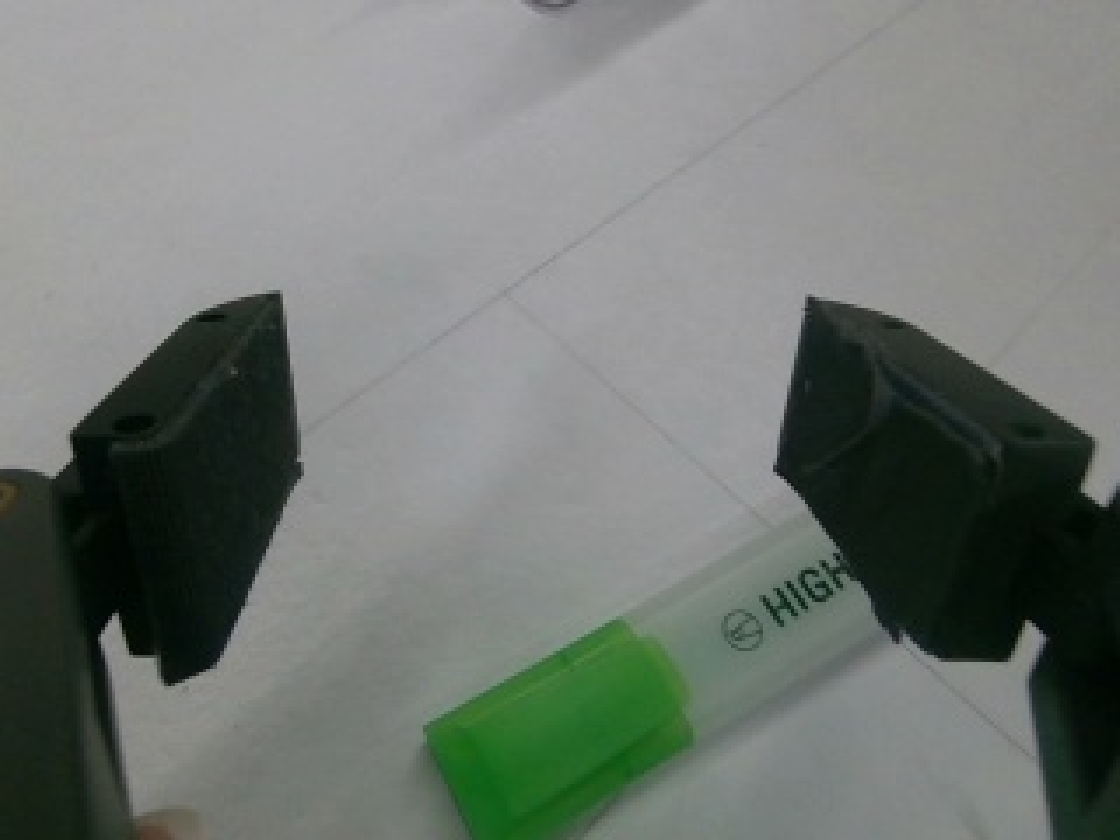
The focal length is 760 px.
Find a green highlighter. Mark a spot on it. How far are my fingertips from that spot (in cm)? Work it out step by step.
Where the fingertips would meet: pixel (523, 387), depth ≈ 10.8 cm
Green highlighter: pixel (575, 726), depth ≈ 12.8 cm
Forward = object depth - fingertip depth = 12.8 - 10.8 = 2.0 cm
Right of the fingertips ≈ 1.0 cm
Down from the fingertips ≈ 5.6 cm
Straight-line distance = √(forward² + right² + down²) = √(2.0² + 1.0² + 5.6²) = 6.0 cm
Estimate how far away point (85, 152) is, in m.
0.206
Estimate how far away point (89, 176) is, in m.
0.202
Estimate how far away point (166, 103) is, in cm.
21.6
